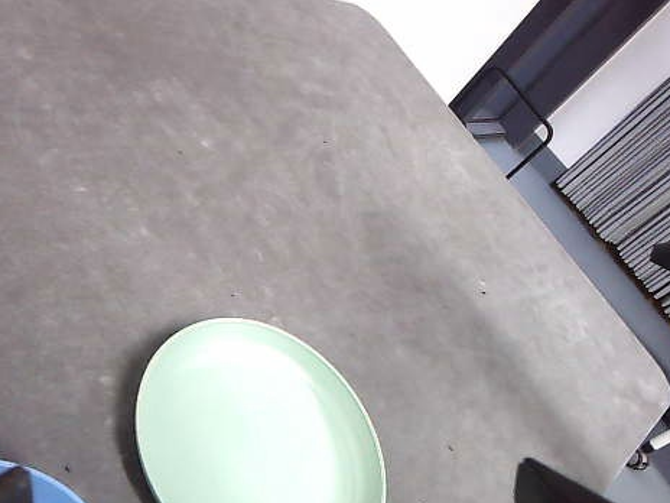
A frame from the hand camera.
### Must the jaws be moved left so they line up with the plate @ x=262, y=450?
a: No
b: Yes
b: Yes

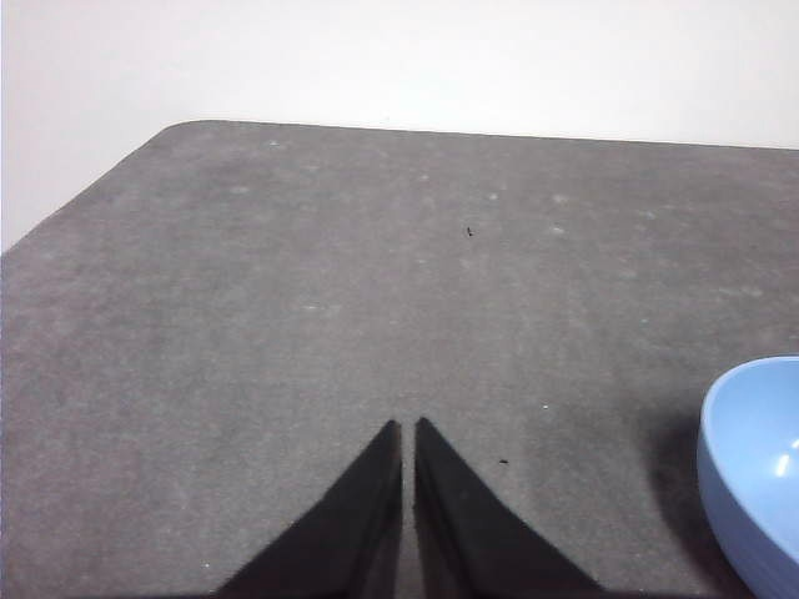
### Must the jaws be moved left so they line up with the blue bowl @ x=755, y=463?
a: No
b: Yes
a: No

